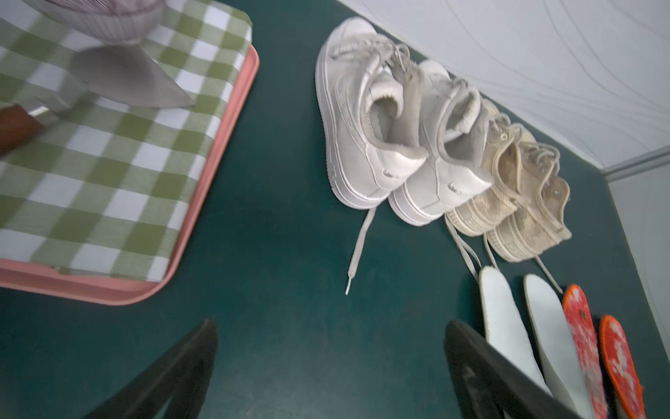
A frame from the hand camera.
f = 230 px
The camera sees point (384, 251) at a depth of 29 cm.
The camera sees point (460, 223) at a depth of 34 cm.
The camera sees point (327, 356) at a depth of 23 cm.
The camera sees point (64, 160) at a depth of 19 cm.
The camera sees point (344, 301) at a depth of 25 cm.
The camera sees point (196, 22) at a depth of 28 cm.
